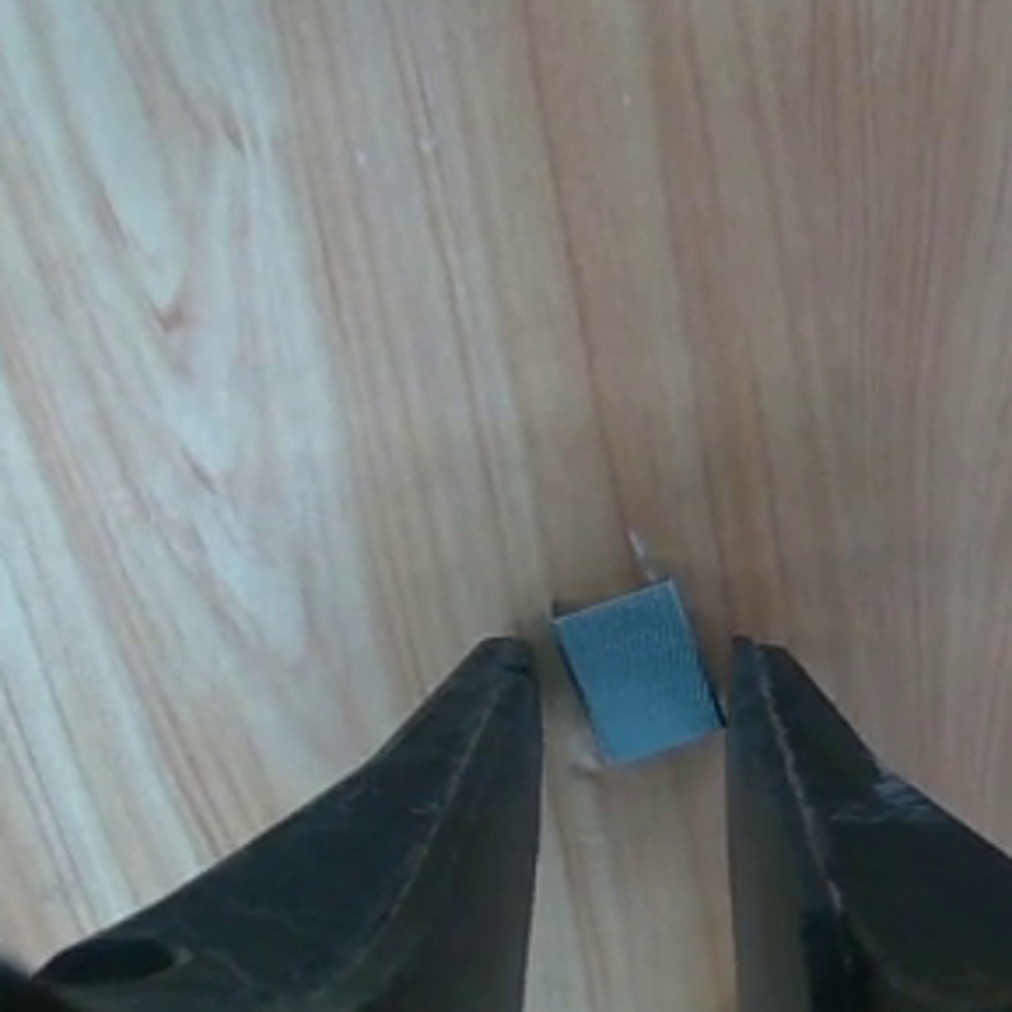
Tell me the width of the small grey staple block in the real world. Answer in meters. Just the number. 0.012
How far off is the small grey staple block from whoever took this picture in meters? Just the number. 0.149
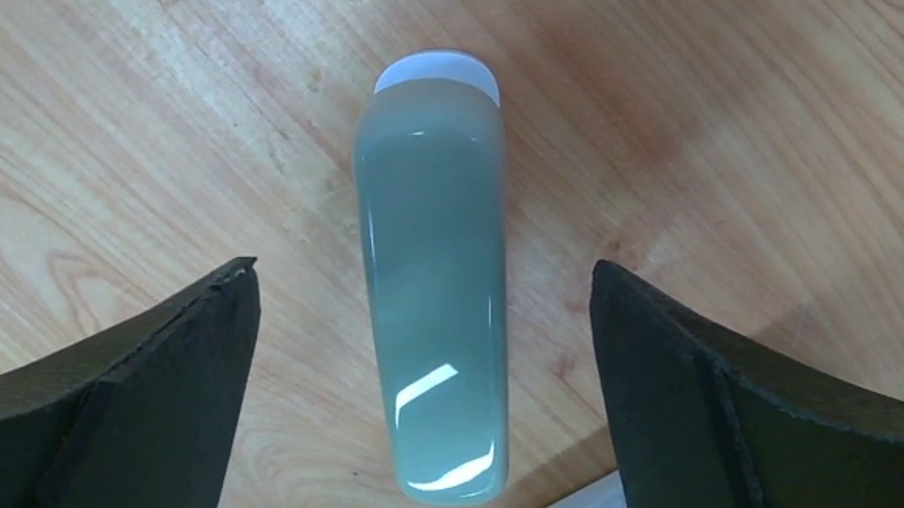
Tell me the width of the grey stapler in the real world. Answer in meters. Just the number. 0.027
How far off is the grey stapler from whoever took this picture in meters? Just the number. 0.134
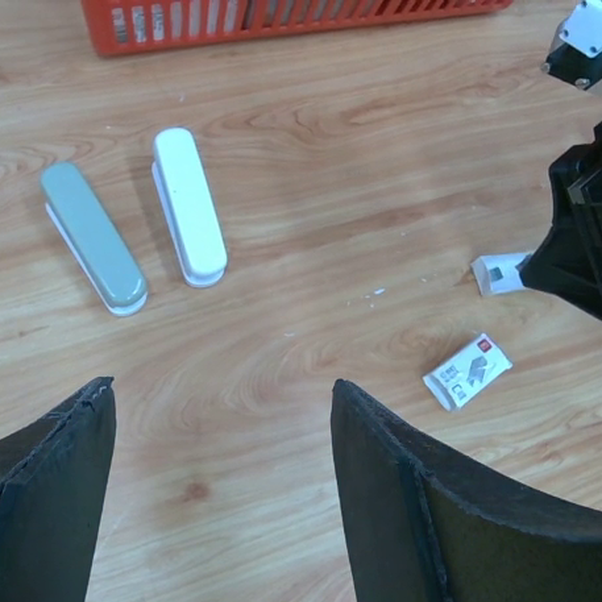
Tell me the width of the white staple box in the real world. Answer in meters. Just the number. 0.031
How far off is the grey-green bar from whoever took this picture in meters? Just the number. 0.365
